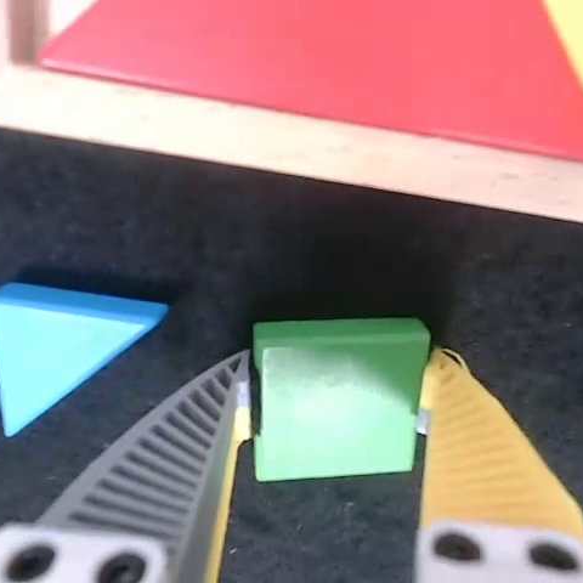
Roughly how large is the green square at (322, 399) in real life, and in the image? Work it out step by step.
Actual size ~ 3.3 cm
Edge pixels: (261, 400), (420, 399)
Apparent size = sqrt((420 - 261)**2 + (400 - 399)**2) = 159 px
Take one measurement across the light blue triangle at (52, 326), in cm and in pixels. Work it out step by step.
Actual size ~ 2.4 cm
Edge pixels: (18, 281), (90, 376)
Apparent size = sqrt((90 - 18)**2 + (376 - 281)**2) = 119 px
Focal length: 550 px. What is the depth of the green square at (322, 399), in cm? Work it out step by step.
Depth = focal length * actual size / apparent size = 550 * 3.3 / 159 = 11.4 cm
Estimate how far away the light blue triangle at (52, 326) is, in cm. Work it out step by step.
Depth = focal length * actual size / apparent size = 550 * 2.4 / 119 = 11.1 cm
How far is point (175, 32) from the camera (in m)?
0.084
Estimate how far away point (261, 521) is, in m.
0.135
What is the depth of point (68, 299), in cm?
10.9
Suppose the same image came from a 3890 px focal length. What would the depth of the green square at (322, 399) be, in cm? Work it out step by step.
Depth = focal length * actual size / apparent size = 3890 * 3.3 / 159 = 80.7 cm
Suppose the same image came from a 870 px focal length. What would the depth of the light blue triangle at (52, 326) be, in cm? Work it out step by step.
Depth = focal length * actual size / apparent size = 870 * 2.4 / 119 = 17.5 cm
